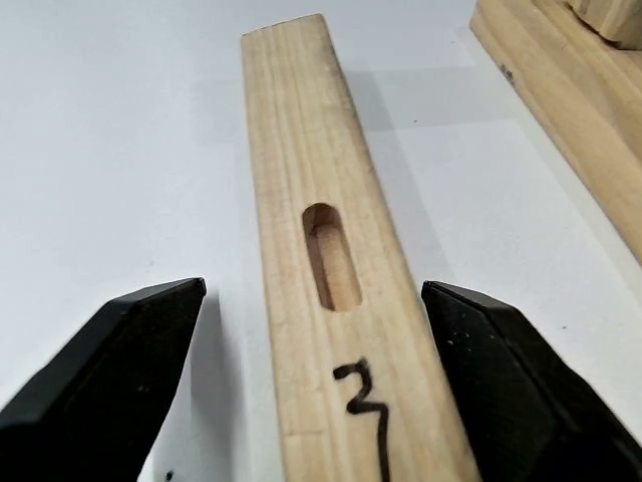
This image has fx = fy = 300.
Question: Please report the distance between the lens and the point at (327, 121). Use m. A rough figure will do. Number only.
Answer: 0.10

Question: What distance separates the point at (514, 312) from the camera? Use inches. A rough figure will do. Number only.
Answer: 3

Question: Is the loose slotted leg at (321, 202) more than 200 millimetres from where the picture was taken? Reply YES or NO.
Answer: NO

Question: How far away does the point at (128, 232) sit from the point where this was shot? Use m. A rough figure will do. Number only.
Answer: 0.12

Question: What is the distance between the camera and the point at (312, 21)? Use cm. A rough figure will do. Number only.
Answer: 13

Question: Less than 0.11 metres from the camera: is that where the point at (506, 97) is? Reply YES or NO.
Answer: NO

